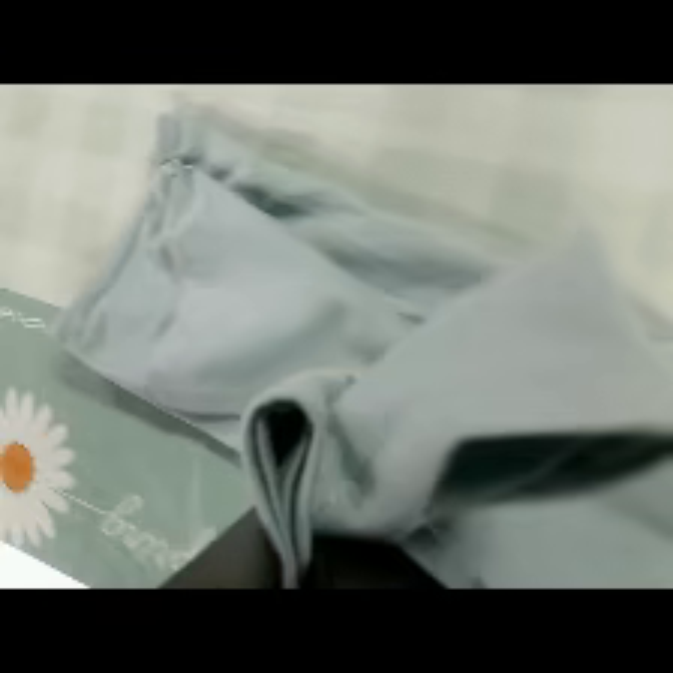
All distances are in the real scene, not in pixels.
Between the spot at pixel (64,410) and the spot at pixel (250,238), what's the distance?
Answer:
about 8.0 inches
For the spot at pixel (223,425) and the spot at pixel (545,142), whose distance to the camera is larger?
Answer:
the spot at pixel (223,425)
Give me the depth of the spot at pixel (163,109).
Answer:
about 19.0 inches
